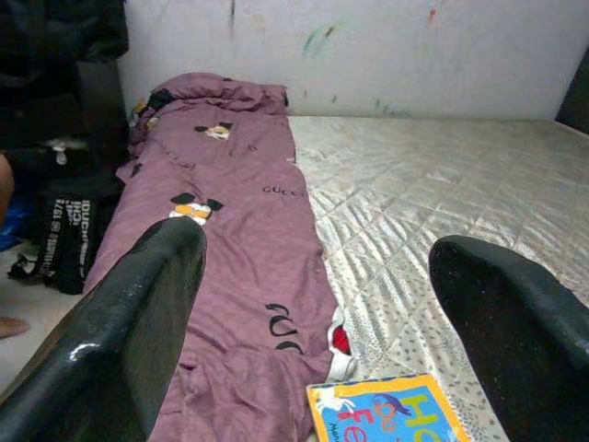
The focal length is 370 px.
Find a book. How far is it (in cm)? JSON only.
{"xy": [408, 409], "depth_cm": 47.4}
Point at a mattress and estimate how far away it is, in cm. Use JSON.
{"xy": [396, 184], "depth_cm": 101.7}
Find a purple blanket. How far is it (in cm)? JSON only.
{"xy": [213, 147], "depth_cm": 106.5}
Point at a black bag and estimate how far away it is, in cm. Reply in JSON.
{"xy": [78, 206], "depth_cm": 104.8}
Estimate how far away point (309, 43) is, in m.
1.35
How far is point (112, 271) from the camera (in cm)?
7.1
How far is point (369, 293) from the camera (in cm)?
65.5
